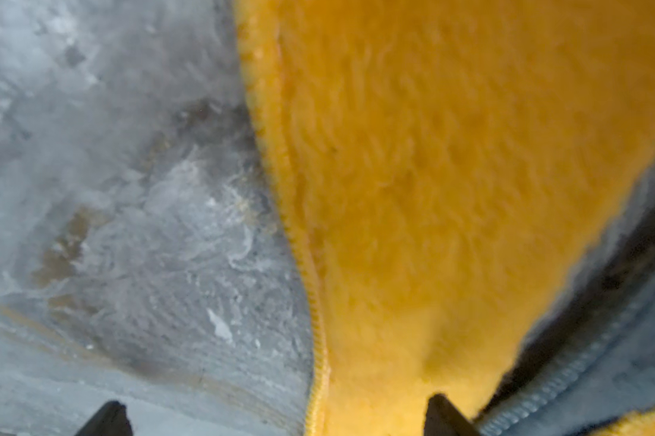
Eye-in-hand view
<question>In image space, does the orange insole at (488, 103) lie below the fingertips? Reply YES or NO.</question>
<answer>NO.</answer>
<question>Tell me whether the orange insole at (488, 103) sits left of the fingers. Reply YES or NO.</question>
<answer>NO.</answer>
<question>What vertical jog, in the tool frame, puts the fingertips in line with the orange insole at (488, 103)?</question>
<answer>7.2 centimetres up.</answer>
